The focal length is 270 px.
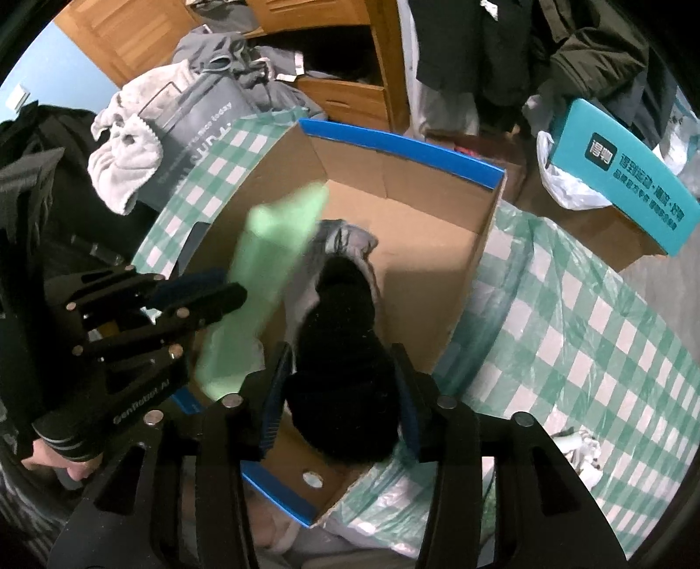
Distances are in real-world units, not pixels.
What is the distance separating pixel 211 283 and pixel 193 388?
0.413ft

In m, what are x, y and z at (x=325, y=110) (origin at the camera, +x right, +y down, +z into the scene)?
(-0.046, -0.598, 0.799)

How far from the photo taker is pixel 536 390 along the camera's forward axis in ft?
0.67

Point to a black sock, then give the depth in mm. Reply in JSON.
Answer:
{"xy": [341, 350], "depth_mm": 98}

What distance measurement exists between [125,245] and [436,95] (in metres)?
0.88

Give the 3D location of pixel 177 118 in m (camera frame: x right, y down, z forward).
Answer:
(-0.320, -0.327, 0.393)

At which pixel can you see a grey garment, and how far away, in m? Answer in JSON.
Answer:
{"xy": [346, 239], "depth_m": 0.250}

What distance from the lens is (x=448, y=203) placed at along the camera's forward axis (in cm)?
25.4

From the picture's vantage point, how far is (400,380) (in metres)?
0.09

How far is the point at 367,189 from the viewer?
1.065 ft

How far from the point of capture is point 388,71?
0.54 metres

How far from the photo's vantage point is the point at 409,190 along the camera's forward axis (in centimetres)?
27.5

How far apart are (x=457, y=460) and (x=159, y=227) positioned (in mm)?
552

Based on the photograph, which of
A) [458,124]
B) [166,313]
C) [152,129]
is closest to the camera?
[166,313]

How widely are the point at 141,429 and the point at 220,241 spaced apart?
8.92 inches

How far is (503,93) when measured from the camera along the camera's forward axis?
32.3 centimetres

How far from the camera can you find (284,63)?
26.51 inches

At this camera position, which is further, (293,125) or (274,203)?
(274,203)

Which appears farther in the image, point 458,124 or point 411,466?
point 458,124

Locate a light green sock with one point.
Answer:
(263, 263)
